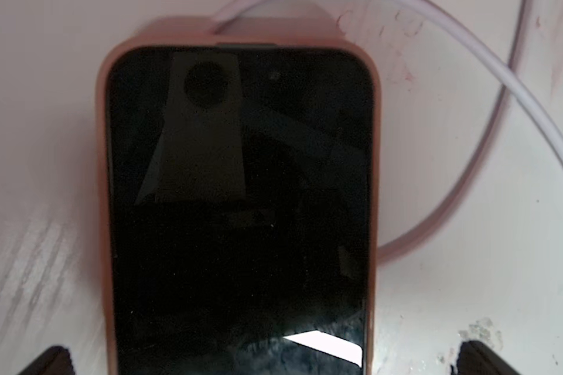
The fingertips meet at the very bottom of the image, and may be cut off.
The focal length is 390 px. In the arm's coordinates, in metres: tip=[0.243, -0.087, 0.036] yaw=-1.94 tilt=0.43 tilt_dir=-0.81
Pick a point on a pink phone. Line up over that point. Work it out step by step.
Pink phone: at (235, 245)
Where the gripper would land: (253, 322)
Gap right in the image ≈ -0.005 m
Gap up in the image ≈ 0.022 m
Image right, in the arm's axes = (cos(yaw), sin(yaw)) = (cos(-1.94), sin(-1.94)) = (-0.361, -0.933)
Image up, in the arm's axes = (-sin(yaw), cos(yaw)) = (0.933, -0.361)
Move = gap right × image right + gap up × image up = -0.005 × (-0.361, -0.933) + 0.022 × (0.933, -0.361) = (0.022, -0.003) m
Target = tip + move = (0.243, -0.087) + (0.022, -0.003) = (0.265, -0.090) m
Length of the move = √(0.022² + (-0.003)²) = 0.022 m
Lined up before the move (within 0.02 m)? 0.022 ≥ 0.02, so no
